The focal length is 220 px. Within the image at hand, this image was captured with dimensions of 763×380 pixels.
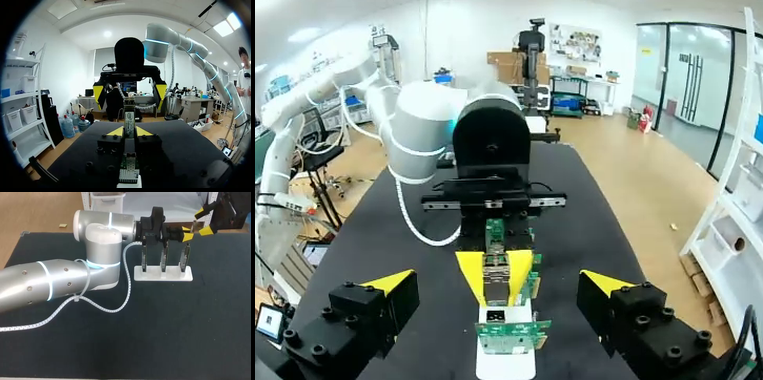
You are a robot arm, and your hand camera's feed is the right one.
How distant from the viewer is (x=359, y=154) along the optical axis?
8.626 ft

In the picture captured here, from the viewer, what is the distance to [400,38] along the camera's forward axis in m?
2.888

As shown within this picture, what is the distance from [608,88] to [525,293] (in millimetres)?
4585

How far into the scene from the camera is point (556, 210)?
511 millimetres

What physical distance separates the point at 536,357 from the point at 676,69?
15.247 ft

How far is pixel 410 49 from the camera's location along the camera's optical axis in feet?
9.872

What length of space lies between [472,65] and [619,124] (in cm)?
277.8

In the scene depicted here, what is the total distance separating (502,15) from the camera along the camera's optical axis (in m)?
2.882

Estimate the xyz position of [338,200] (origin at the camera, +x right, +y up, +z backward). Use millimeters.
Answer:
(-1712, -86, -1758)

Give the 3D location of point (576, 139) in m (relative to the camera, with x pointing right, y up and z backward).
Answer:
(0.900, 0.687, -2.838)

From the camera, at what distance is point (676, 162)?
2.413 m

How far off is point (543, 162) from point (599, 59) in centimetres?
400.9

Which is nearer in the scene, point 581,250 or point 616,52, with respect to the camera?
point 581,250

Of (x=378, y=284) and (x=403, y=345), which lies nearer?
(x=378, y=284)

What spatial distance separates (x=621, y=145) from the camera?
107.63 inches

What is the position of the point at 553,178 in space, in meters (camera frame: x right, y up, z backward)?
(0.125, 0.032, -0.624)

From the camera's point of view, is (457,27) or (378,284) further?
(457,27)

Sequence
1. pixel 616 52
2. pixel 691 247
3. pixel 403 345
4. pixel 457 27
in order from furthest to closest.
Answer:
pixel 616 52 → pixel 457 27 → pixel 691 247 → pixel 403 345

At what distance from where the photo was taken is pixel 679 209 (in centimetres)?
161.4

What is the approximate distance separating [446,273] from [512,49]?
12.389 feet

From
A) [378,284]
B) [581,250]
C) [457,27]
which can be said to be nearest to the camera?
[378,284]

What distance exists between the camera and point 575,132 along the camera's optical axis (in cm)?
305.7

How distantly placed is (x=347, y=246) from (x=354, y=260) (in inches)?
2.30
